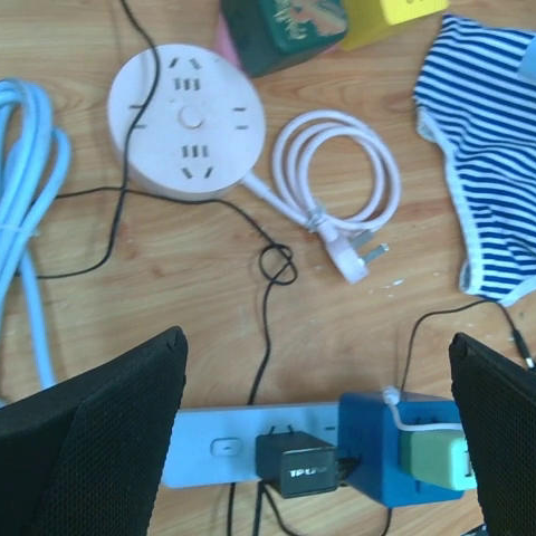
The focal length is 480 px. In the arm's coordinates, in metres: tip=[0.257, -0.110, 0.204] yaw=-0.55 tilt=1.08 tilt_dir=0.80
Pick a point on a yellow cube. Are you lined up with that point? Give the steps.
Yellow cube: pixel (385, 22)
Spot straight below the gripper: (209, 342)
Error right in the picture ≈ 0.088 m
Error up in the picture ≈ 0.208 m
Picture right, in the arm's axes = (cos(yaw), sin(yaw)) = (cos(-0.55), sin(-0.55)) = (0.853, -0.523)
Picture up, in the arm's axes = (-sin(yaw), cos(yaw)) = (0.523, 0.853)
Move = error right * picture right + error up * picture up = 0.088 * (0.853, -0.523) + 0.208 * (0.523, 0.853) = (0.184, 0.131) m
Target = tip + move = (0.257, -0.110) + (0.184, 0.131) = (0.441, 0.021) m
Length of the move = sqrt(0.184^2 + 0.131^2) = 0.226 m
Lined up (within 0.02 m)? 0.226 >= 0.02, so no
